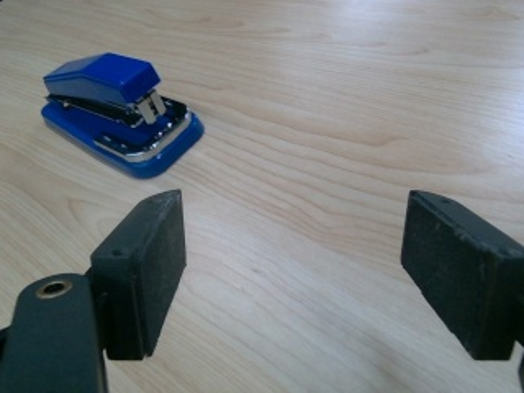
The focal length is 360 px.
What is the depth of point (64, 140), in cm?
25.9
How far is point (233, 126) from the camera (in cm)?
23.5
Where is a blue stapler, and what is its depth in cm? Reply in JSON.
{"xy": [133, 126], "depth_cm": 21.1}
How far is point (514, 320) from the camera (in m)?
0.067
